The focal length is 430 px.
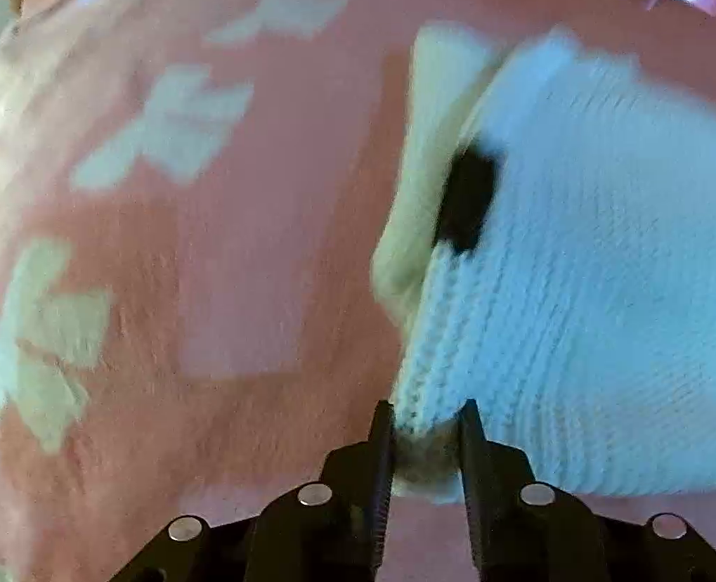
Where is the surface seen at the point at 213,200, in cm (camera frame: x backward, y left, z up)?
(-21.2, 7.5, 4.6)

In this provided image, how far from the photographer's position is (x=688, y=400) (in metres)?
0.134

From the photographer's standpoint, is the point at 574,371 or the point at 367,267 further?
the point at 367,267

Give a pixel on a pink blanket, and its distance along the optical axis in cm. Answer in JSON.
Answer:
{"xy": [257, 236], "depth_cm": 20.1}

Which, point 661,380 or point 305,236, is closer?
point 661,380

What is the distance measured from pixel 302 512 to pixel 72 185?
250mm

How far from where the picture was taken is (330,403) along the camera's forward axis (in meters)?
0.164

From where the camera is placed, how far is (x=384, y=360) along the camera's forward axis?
17.1cm

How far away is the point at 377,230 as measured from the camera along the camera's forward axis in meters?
0.201

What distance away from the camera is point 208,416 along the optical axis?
16.1 cm

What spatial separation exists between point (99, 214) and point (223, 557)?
0.208 m

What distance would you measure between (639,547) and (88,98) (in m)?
0.388

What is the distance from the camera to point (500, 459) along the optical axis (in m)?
0.085

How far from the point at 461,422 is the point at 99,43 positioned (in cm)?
43.7

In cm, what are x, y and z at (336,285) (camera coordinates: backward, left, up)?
(-18.8, 0.9, 0.2)

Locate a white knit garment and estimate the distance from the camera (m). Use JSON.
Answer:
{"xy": [670, 280], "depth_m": 0.152}

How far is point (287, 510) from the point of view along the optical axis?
0.073 m

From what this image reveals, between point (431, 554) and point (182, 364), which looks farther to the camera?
point (182, 364)

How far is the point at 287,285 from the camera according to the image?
18.8 cm
